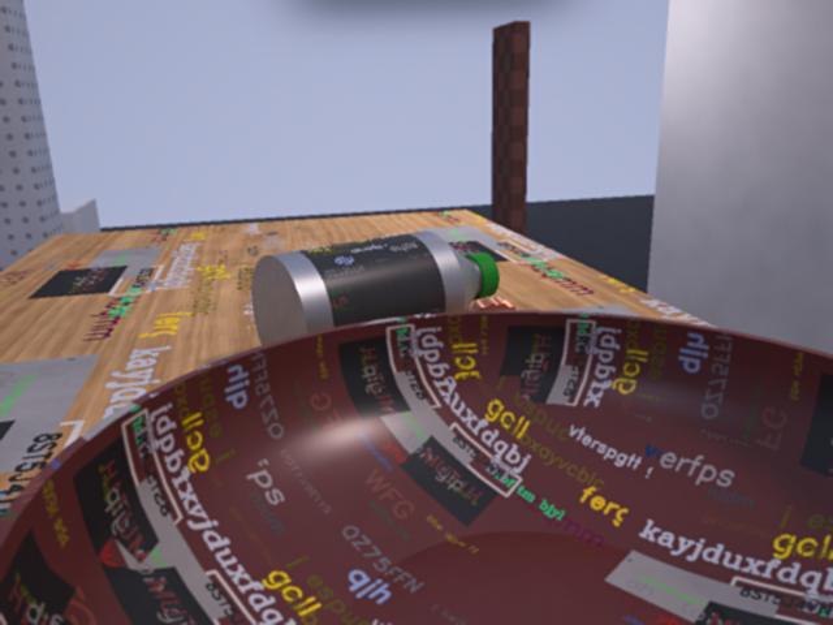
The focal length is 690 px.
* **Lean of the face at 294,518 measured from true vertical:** 62°
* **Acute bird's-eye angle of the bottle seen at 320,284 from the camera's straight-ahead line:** 54°
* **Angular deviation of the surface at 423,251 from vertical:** 54°
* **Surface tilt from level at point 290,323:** 90°
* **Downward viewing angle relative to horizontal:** 17°
